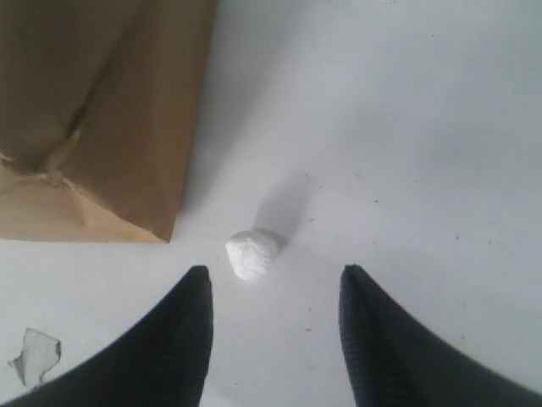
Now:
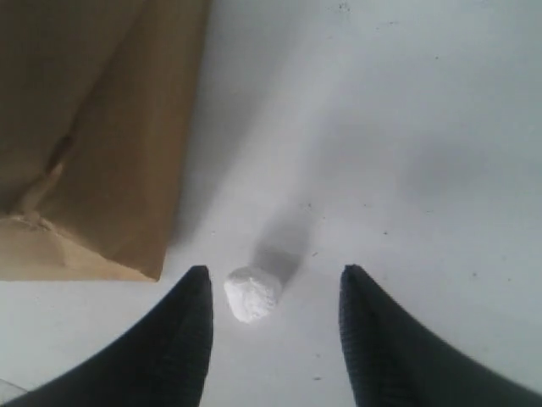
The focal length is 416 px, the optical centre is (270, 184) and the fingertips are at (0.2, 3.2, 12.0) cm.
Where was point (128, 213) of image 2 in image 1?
[139, 178]
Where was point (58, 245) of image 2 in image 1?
[78, 203]
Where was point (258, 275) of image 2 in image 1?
[256, 237]
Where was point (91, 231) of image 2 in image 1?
[106, 192]
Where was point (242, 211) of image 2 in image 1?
[246, 181]
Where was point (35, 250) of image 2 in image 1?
[59, 208]
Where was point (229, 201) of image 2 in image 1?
[233, 172]
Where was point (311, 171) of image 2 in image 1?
[310, 146]
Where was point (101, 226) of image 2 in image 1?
[115, 189]
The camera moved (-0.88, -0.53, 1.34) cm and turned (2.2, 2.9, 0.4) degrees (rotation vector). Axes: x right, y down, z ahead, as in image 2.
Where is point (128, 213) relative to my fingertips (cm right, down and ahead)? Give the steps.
Match in image 1: (139, 178)
Lens distortion: small
With the camera's turn undone = (139, 178) rotated by (-2.2, -2.9, -0.4) degrees = (115, 195)
Disparity in y = 195 − 213 = -18 px
Pixels from centre = 195 − 184 = 11 px
Depth = (focal length × move down − pixels from centre × move ahead) ÷ disparity = (416 × (-0.53) − 11 × 1.34) ÷ (-18) = (-220.48 − 14.74) ÷ (-18) = -235.22 ÷ (-18) = 13.1 cm
Right of the camera = (x − centre x) × depth ÷ focal length = (128 − 270) × 13.1 ÷ 416 = -4.5 cm
Down from the camera = (y − centre y) × depth ÷ focal length = (213 − 184) × 13.1 ÷ 416 = 0.9 cm
From the fingertips = (right, down, depth) − fingertips = (-4.5, 0.9, 13.1) − (0.2, 3.2, 12.0) = (-4.7, -2.3, 1.1) cm
Between the fingers? no
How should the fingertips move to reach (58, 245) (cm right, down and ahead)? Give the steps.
Match in image 1: (78, 203)
Lens distortion: small
With the camera's turn undone = (78, 203) rotated by (-2.2, -2.9, -0.4) degrees = (51, 221)
Disparity in y = 221 − 245 = -24 px
Pixels from centre = 221 − 184 = 37 px
Depth = (focal length × move down − pixels from centre × move ahead) ÷ disparity = (416 × (-0.53) − 37 × 1.34) ÷ (-24) = (-220.48 − 49.58) ÷ (-24) = -270.06 ÷ (-24) = 11.3 cm
Right of the camera = (x − centre x) × depth ÷ focal length = (58 − 270) × 11.3 ÷ 416 = -5.8 cm
Down from the camera = (y − centre y) × depth ÷ focal length = (245 − 184) × 11.3 ÷ 416 = 1.7 cm
From the fingertips = (right, down, depth) − fingertips = (-5.8, 1.7, 11.3) − (0.2, 3.2, 12.0) = (-6.0, -1.5, -0.7) cm
Between the fingers? no
